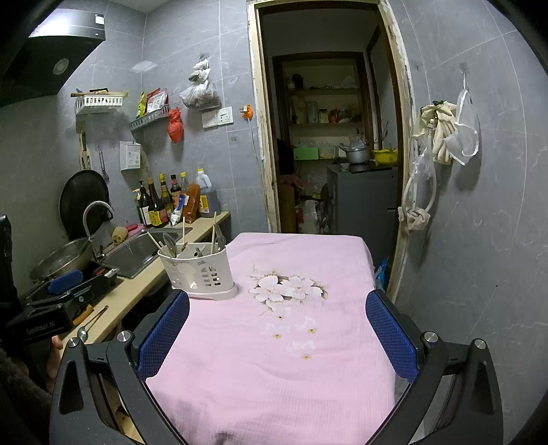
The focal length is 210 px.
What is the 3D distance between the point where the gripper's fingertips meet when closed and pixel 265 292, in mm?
382

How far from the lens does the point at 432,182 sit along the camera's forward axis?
0.724 meters

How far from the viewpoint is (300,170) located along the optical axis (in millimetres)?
2145

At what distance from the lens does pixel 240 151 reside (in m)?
0.977

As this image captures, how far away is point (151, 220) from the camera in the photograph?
97.7 cm

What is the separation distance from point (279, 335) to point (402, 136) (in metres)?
1.023

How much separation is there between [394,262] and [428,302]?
1.099 feet

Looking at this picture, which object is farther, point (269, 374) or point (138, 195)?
point (138, 195)

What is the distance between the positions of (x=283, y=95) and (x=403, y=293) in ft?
6.818

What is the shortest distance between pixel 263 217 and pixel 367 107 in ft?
5.396

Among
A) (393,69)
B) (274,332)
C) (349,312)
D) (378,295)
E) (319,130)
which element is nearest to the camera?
(378,295)

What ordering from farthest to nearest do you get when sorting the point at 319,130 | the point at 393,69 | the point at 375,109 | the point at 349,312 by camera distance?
1. the point at 319,130
2. the point at 375,109
3. the point at 393,69
4. the point at 349,312

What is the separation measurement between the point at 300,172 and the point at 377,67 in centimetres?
137.3

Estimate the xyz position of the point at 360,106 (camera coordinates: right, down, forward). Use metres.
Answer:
(0.888, -1.302, 1.788)

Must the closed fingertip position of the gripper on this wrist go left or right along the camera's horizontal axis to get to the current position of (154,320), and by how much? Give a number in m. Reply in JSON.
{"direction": "left", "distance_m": 0.057}

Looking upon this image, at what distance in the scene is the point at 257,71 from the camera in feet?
2.626

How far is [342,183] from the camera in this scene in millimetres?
1277

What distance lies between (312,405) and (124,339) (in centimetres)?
28.9

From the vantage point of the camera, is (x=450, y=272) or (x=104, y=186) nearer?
(x=450, y=272)

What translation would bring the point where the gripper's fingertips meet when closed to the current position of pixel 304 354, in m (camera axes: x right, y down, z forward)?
(0.050, 0.177, 0.189)

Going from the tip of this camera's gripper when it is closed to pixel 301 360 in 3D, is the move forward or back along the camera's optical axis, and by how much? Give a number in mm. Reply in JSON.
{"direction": "forward", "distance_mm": 177}

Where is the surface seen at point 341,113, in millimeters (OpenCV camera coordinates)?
(692, -1238, 1885)

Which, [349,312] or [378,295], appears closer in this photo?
[378,295]

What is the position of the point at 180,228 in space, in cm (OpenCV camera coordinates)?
(-45.5, -1.1, 94.0)

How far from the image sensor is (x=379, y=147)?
1757 mm

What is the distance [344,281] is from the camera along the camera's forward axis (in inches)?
19.93

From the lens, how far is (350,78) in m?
1.663
